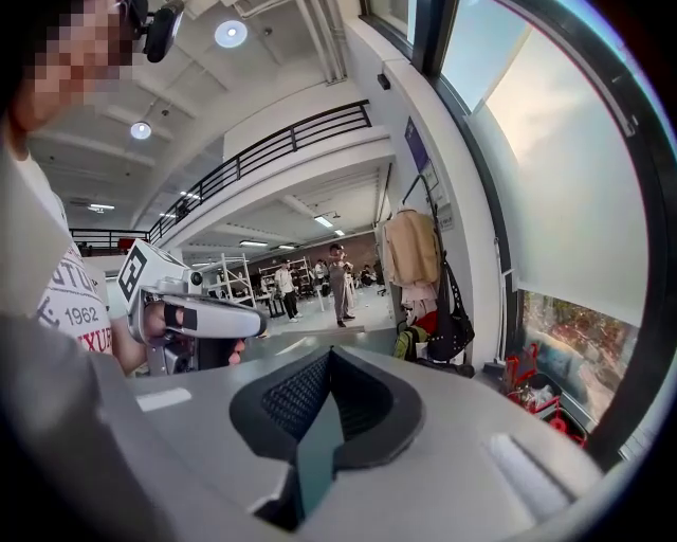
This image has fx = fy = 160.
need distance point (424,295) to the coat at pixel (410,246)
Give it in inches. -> Straight line: 23.4 inches.
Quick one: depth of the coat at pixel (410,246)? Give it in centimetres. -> About 157.1 centimetres.
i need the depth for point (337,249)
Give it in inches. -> 137.9 inches from the camera.
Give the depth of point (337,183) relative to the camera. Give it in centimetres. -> Estimated at 325.8 centimetres.
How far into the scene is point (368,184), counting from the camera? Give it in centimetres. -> Roughly 354.6 centimetres.
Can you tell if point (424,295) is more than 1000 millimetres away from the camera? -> Yes.
